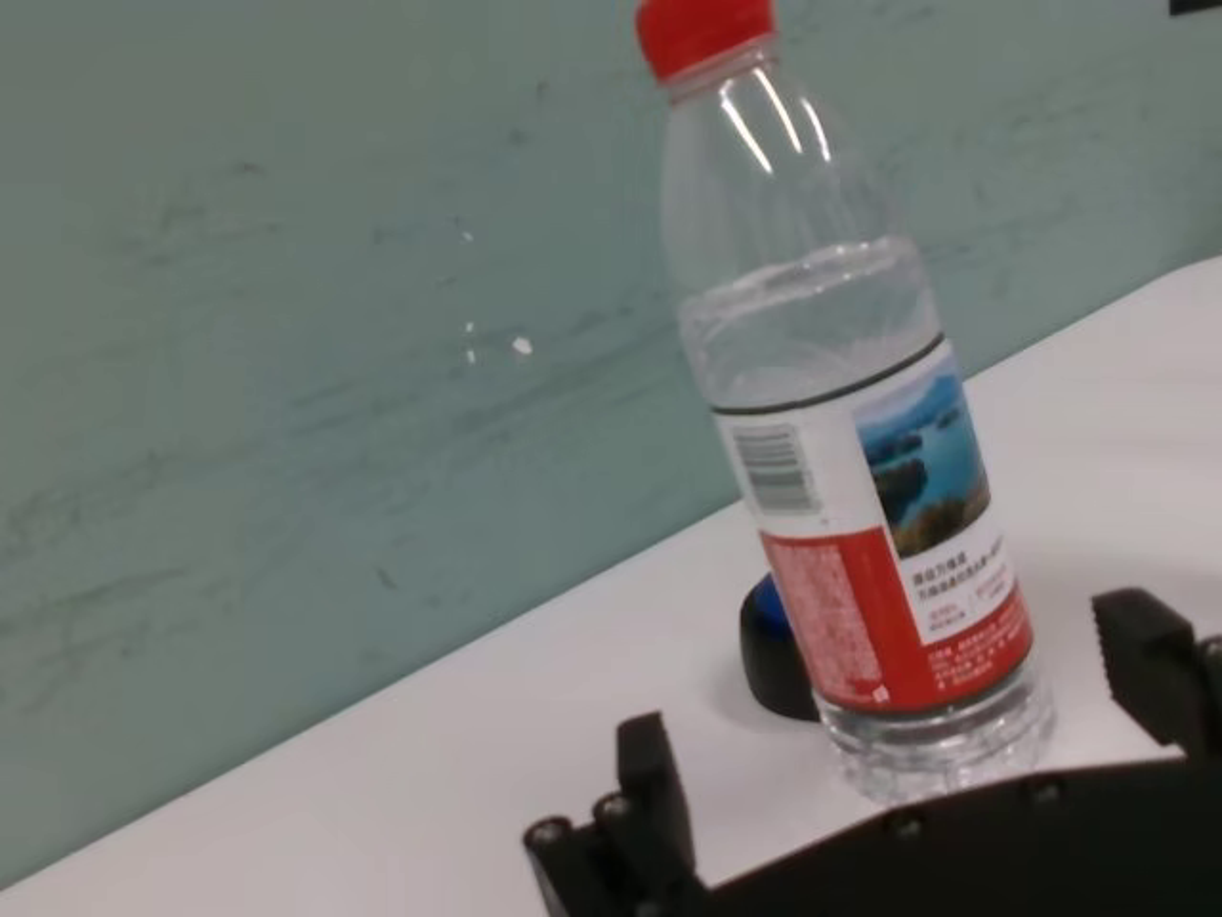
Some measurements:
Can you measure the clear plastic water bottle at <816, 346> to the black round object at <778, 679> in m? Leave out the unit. 0.15
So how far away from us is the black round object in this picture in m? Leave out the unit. 0.39
